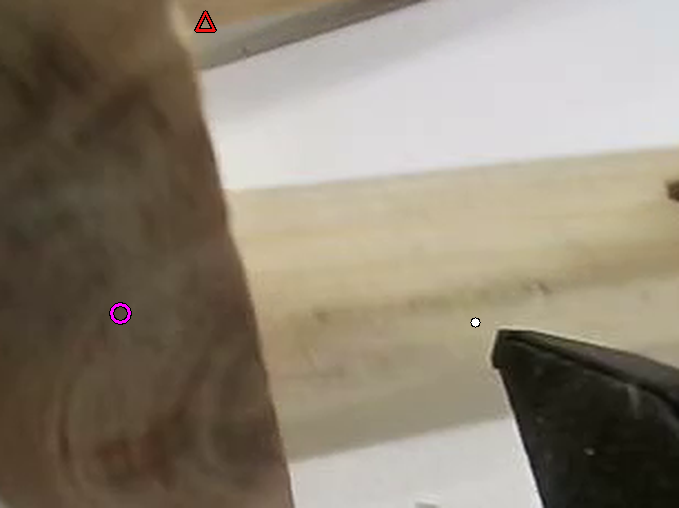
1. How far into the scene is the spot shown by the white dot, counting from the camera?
The image puts the spot shown by the white dot at a depth of 0.13m.
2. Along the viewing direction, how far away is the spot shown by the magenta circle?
The spot shown by the magenta circle sits 0.06m from the camera.
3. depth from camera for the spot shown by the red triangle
The camera sees the spot shown by the red triangle at a depth of 0.23m.
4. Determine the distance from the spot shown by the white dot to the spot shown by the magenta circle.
distance from the spot shown by the white dot to the spot shown by the magenta circle is roughly 0.08m
